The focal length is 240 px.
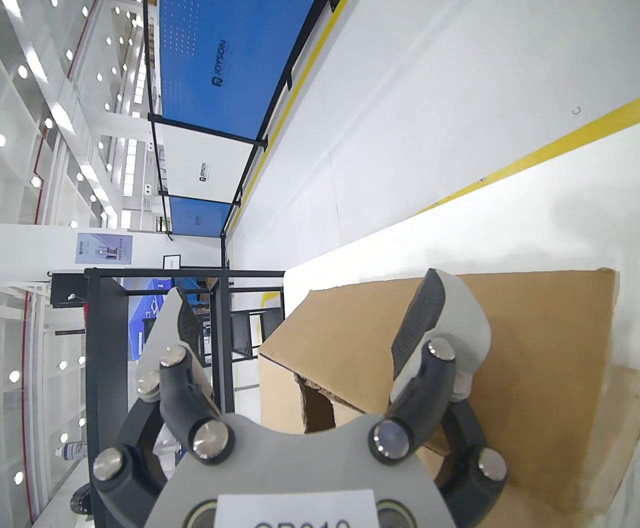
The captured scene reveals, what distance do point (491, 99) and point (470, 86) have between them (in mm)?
108

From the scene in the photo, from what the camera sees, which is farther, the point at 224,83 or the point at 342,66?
the point at 224,83

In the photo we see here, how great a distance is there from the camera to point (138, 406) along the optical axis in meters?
0.07

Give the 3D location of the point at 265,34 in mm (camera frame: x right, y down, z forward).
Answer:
(-361, -1730, 1687)

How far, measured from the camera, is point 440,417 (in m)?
0.06

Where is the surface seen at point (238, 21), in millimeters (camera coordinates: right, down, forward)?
(-529, -1725, 1564)

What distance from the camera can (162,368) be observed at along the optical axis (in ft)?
0.25

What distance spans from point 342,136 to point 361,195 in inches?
17.68

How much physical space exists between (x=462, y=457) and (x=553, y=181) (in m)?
0.21

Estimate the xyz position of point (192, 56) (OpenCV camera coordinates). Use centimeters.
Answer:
(-94.0, -163.0, 175.8)

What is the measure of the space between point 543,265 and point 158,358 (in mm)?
255

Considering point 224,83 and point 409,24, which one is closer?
point 409,24

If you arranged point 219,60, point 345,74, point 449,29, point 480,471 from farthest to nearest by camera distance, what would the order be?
point 219,60 → point 345,74 → point 449,29 → point 480,471

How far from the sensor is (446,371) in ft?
0.22

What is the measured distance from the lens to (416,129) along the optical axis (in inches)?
38.80

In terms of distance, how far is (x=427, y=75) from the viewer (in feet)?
3.06

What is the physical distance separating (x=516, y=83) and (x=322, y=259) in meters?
0.83

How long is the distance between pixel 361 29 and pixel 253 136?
1639 mm

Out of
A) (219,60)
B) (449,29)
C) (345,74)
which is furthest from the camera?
(219,60)

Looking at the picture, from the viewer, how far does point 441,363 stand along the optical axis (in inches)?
2.72

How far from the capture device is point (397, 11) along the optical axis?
3.422 ft

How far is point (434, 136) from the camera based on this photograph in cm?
91.4

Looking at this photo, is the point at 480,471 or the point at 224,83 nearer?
the point at 480,471
